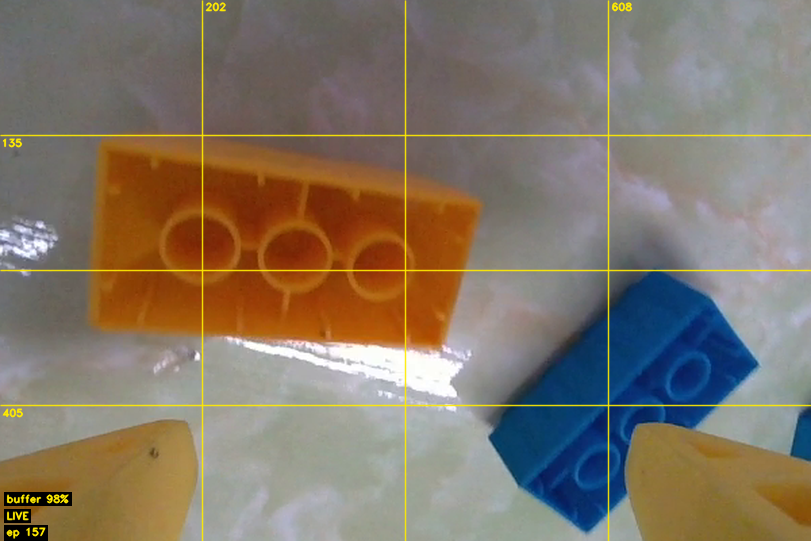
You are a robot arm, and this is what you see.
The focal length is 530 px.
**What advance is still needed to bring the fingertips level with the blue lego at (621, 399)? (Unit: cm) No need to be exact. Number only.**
3

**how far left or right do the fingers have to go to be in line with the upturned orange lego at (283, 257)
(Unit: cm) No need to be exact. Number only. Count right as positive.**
-2

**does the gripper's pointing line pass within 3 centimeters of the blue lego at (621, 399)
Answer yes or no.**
no

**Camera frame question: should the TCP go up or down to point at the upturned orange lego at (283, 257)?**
up

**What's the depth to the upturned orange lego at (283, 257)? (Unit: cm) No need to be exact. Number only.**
10

